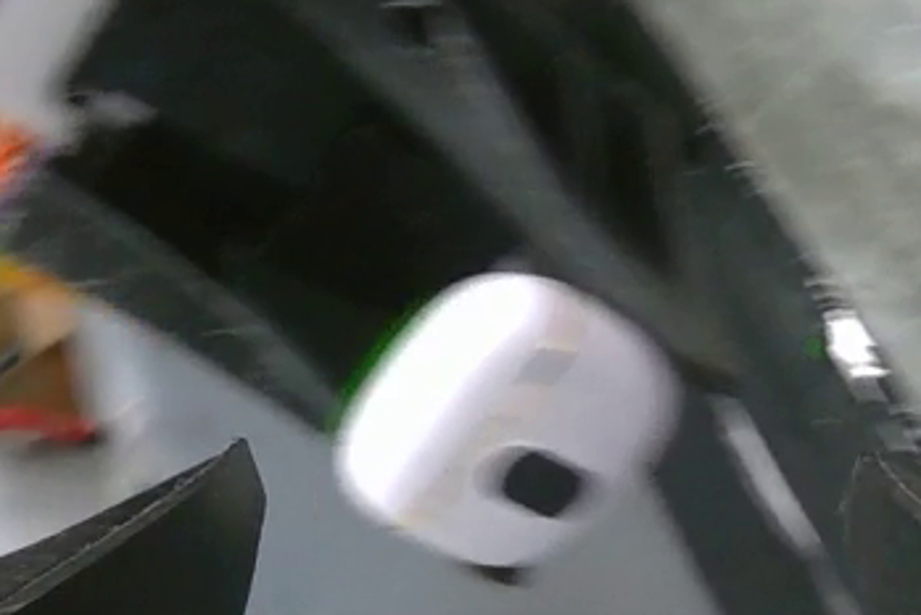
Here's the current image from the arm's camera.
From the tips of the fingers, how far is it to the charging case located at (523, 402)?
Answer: 0.022 meters
